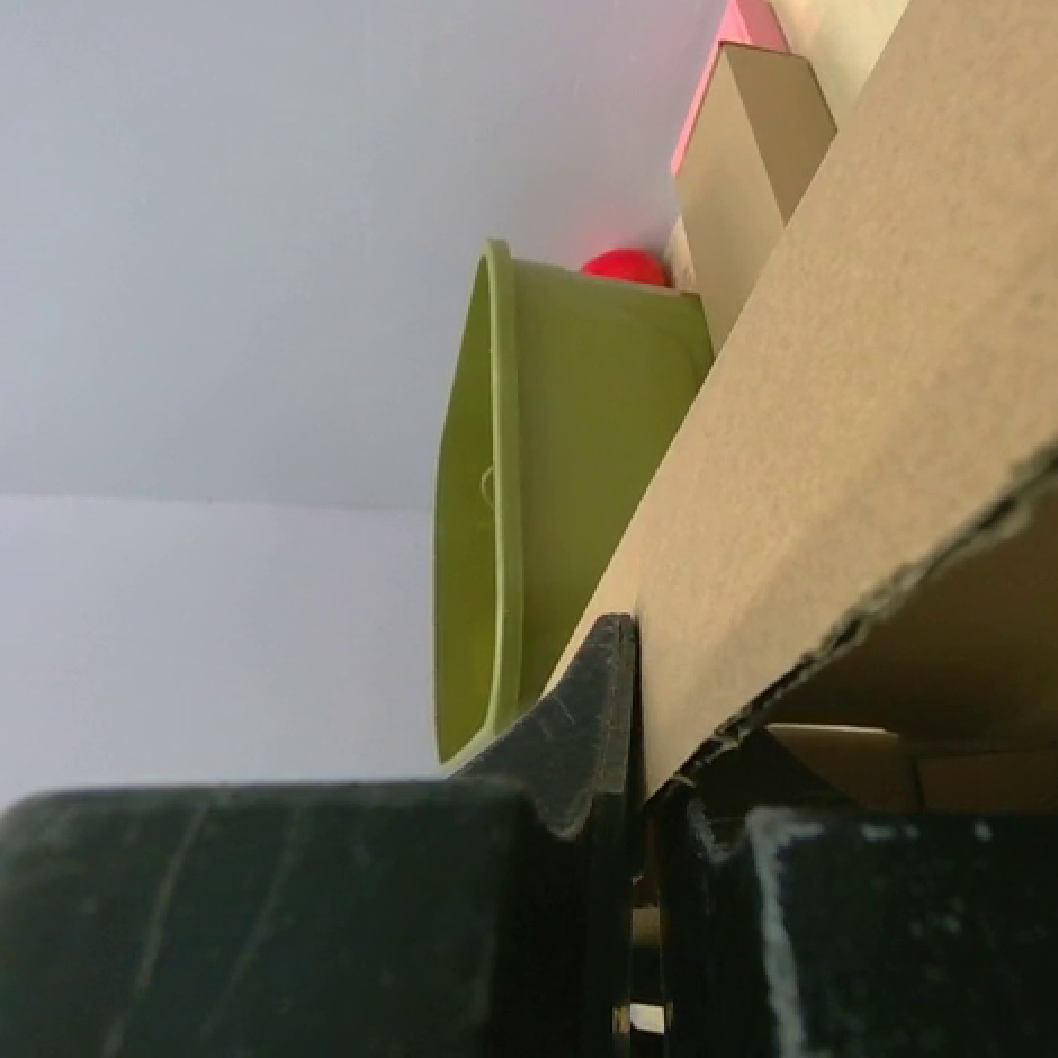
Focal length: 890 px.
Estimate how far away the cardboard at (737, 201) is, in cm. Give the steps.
Physical size ≈ 13.6 cm
Endpoints: (702, 298), (790, 57)
Size in pixels = √((790 - 702)² + (298 - 57)²) = 257 px
Distance from the camera = focal length × physical size / size in pixels = 890 × 13.6 / 257 = 47.1 cm
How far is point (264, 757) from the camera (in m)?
0.81
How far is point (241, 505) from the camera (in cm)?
93.7
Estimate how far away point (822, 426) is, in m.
0.08
